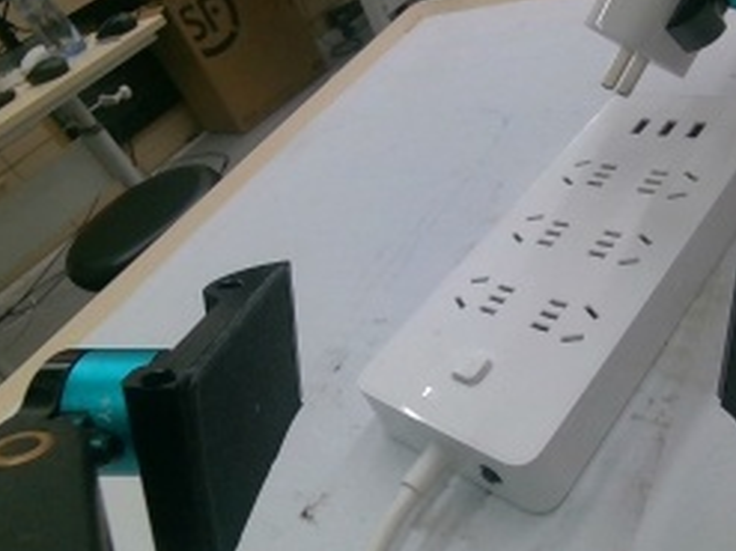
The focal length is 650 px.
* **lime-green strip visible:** no
